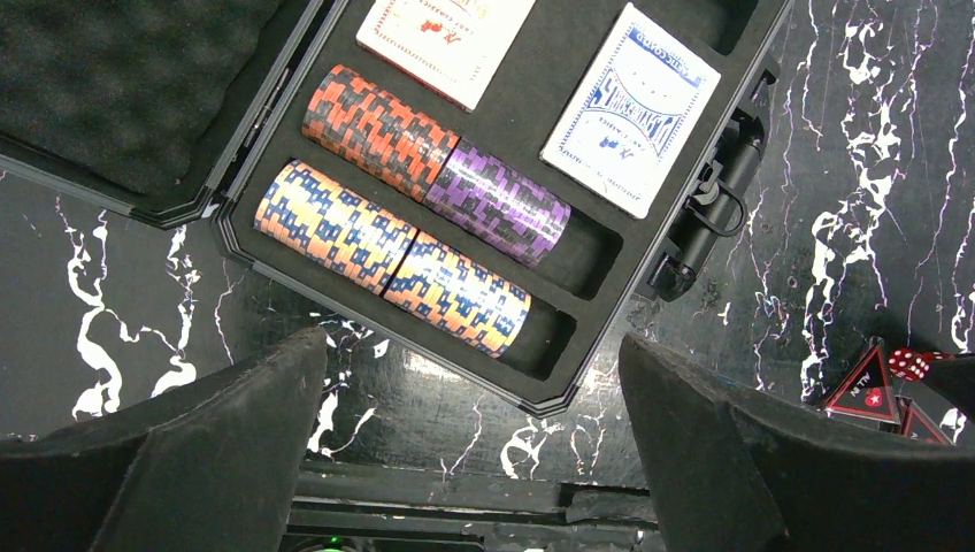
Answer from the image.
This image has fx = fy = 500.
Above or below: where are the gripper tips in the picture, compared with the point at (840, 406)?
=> above
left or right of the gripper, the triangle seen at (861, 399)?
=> right
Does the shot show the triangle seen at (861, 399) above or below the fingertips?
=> below
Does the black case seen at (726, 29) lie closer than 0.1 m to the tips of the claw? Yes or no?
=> no
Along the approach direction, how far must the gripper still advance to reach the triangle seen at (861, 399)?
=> ~0.084 m
